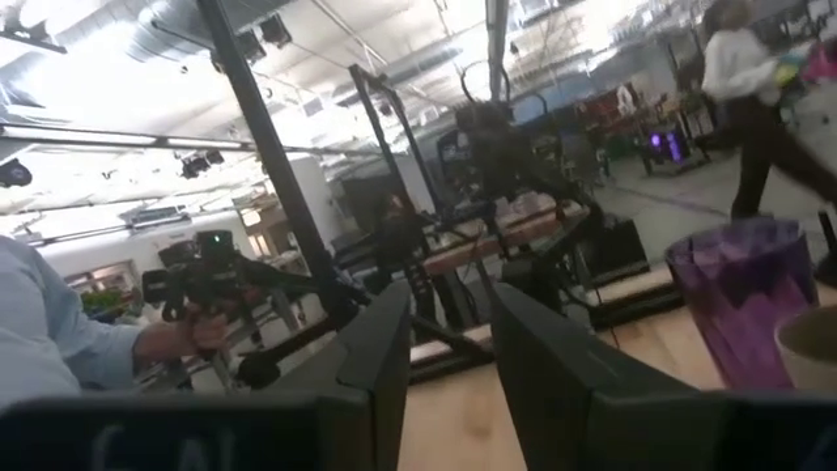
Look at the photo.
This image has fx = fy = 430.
Operator: Relative to the gripper, how far over to the left or right is the purple tumbler?
A) 21cm to the right
B) 21cm to the left
Robot: A
Operator: What's the along-axis gap between the gripper tips and the purple tumbler?
A) 3cm
B) 5cm
C) 9cm
D) 17cm
Robot: D
